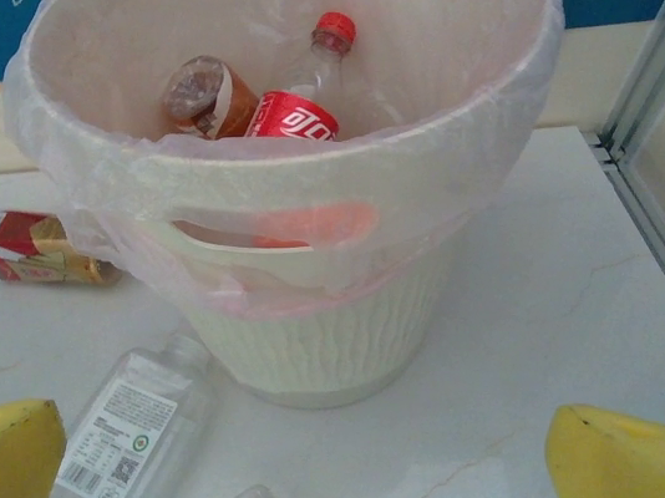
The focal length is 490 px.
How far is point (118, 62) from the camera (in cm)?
31.9
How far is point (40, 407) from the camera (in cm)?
8.8
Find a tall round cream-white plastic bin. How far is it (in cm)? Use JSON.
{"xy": [105, 42], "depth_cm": 30.4}
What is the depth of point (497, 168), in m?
0.196
